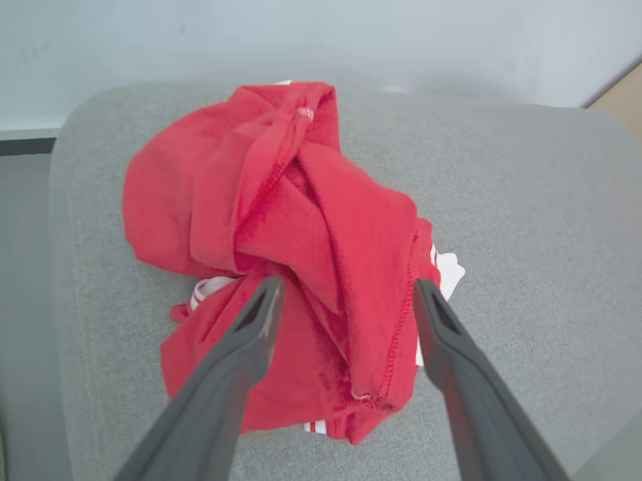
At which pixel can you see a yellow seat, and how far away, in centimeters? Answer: Yellow seat not found
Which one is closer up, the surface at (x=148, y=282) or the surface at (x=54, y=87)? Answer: The surface at (x=148, y=282)
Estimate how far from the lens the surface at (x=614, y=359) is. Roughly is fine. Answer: Approximately 29cm
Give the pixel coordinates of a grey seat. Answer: (x=559, y=220)
